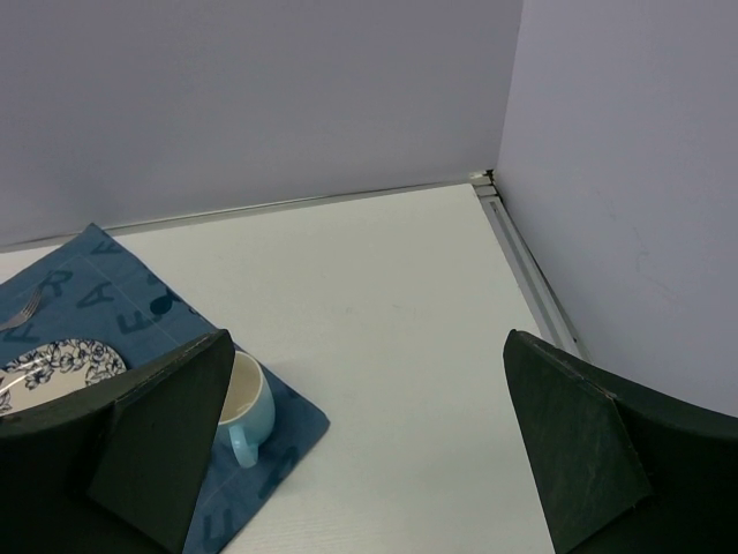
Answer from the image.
> Which sits further from the lens, the spot at (617, 249) or the spot at (130, 354)? Answer in a sentence.
Of the spot at (130, 354) and the spot at (617, 249), the one sitting further away is the spot at (130, 354).
> which one closer to camera, the spot at (687, 388) or the spot at (593, 462)? Answer in a sentence.
From the camera's viewpoint, the closer of the spot at (687, 388) and the spot at (593, 462) is the spot at (593, 462).
> Guess how far the spot at (532, 128) is from the lens. (in centimeters) No need to be exact. Answer in a sentence.
The z-distance from the camera to the spot at (532, 128) is 66 cm.
> How far does the spot at (501, 171) lie from the point of view of this shot (centimeters)? No need to be exact. Answer in a sentence.
The z-distance from the camera to the spot at (501, 171) is 80 cm.
> Work out how far the spot at (466, 218) is from the camera's viewpoint. (in centimeters) No need to be exact. Answer in a sentence.
The spot at (466, 218) appears at a camera distance of 74 cm.
